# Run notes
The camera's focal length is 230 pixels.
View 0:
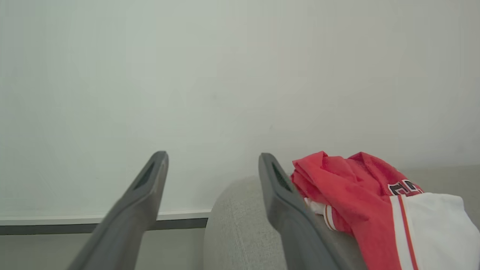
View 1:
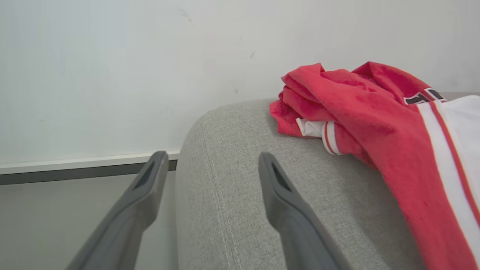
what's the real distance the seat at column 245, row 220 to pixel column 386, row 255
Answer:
roughly 101 mm
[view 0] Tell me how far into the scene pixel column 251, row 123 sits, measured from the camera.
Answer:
roughly 664 mm
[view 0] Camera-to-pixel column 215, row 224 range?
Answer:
roughly 399 mm
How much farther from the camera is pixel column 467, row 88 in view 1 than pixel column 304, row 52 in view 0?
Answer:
231 mm
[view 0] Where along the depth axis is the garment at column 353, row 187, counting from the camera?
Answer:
roughly 300 mm
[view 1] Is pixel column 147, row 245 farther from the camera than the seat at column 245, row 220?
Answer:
yep
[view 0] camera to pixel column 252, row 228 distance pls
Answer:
roughly 330 mm
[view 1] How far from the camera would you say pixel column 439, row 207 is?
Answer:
roughly 143 mm
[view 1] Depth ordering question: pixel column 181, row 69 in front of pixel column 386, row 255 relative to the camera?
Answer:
nope
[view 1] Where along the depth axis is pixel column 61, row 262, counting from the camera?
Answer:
roughly 426 mm
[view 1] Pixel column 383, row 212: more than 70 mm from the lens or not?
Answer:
yep
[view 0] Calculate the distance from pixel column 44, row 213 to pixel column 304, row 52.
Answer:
roughly 895 mm
